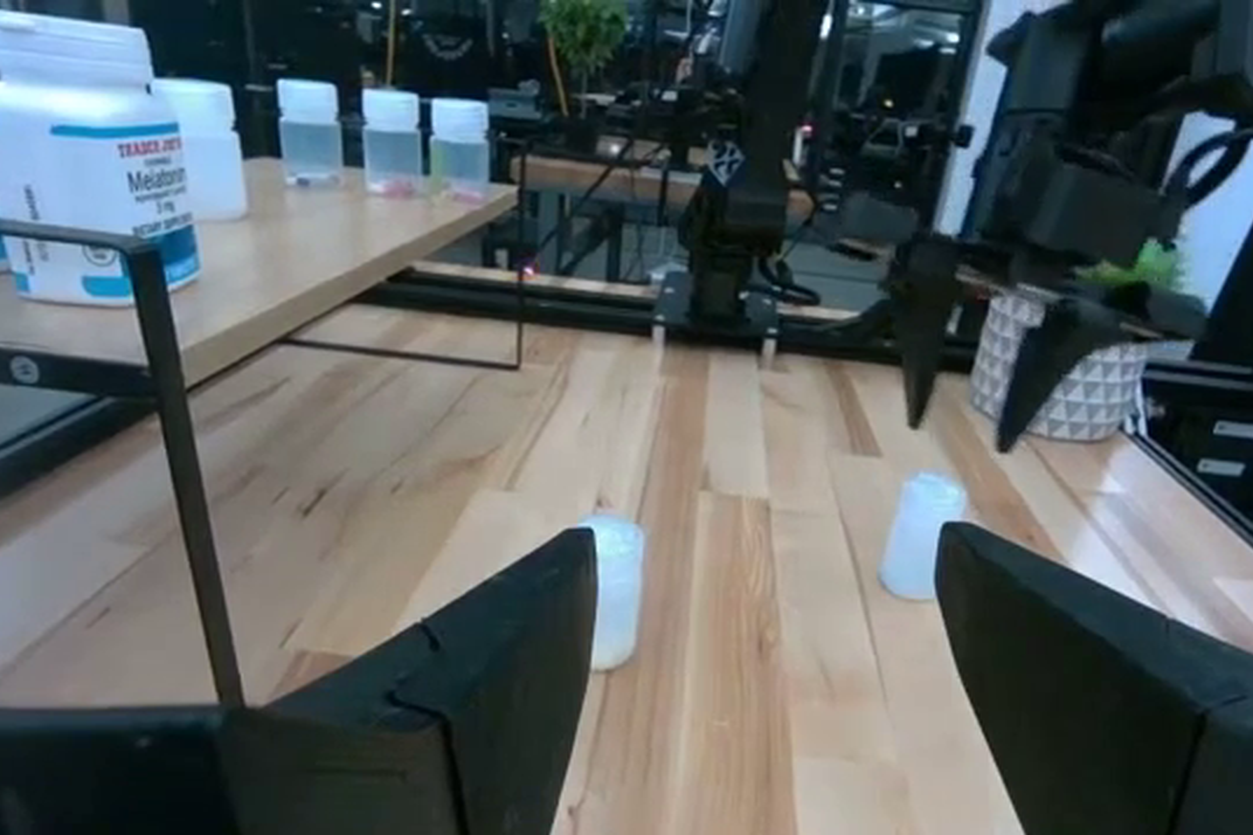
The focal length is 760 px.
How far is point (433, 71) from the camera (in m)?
3.483
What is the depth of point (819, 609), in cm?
38.1
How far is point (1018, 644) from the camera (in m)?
0.084
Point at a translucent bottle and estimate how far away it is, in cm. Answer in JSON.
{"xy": [391, 106], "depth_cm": 43.2}
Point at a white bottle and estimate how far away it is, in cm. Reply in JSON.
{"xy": [78, 132], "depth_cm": 22.4}
